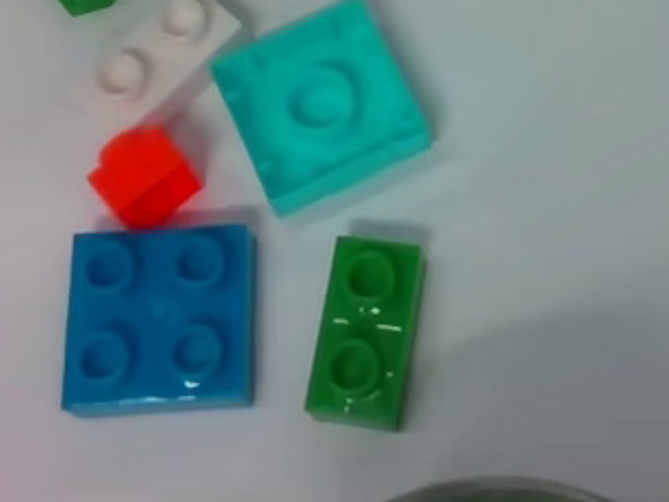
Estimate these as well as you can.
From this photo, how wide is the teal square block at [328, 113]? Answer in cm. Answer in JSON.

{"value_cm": 3.1}

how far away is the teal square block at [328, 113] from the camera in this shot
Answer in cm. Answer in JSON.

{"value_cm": 24.2}

